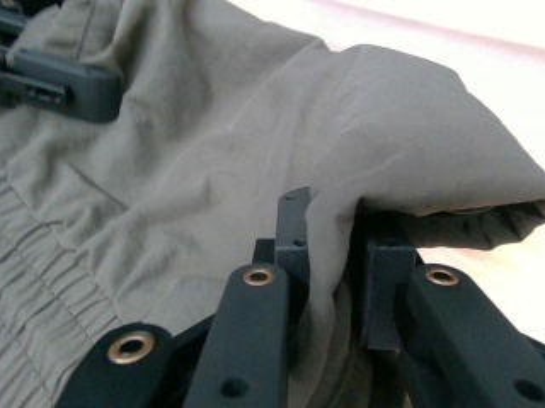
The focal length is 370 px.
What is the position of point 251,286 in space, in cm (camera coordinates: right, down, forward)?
(-0.4, 1.5, 6.7)

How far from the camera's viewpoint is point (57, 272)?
0.140m

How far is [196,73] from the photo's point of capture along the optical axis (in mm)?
171

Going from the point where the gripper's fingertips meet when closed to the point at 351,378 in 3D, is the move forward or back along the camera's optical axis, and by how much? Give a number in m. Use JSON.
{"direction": "back", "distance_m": 0.032}

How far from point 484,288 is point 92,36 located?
21.2cm

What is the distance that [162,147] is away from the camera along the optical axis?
0.171m

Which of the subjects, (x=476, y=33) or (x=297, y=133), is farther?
(x=476, y=33)

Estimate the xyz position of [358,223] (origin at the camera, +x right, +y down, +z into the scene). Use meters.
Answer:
(0.020, 0.004, 0.084)

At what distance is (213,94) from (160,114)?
0.025 meters

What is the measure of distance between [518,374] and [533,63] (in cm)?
21.7

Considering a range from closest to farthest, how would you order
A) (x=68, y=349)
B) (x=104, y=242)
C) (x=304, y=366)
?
(x=304, y=366)
(x=68, y=349)
(x=104, y=242)

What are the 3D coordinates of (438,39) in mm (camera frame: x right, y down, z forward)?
(102, -101, 221)

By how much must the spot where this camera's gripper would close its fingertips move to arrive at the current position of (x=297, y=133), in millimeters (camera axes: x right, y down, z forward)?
(-5, -34, 30)

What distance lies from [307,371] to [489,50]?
0.220m

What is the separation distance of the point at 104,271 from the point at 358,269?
3.92 inches

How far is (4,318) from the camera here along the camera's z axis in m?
0.136

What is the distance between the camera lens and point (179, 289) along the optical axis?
0.130m

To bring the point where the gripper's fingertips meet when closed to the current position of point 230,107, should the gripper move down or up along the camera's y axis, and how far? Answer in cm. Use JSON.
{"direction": "up", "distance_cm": 5.0}

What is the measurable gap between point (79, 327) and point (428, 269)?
4.54 inches

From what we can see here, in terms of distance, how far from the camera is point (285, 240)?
0.077m

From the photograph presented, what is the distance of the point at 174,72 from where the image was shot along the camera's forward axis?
0.168m

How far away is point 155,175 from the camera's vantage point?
0.560ft

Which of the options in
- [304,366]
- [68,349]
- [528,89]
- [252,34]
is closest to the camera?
[304,366]

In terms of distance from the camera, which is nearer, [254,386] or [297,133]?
[254,386]

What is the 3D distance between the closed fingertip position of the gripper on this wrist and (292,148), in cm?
4.2

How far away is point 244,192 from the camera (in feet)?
0.506

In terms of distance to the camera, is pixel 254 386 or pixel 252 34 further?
pixel 252 34
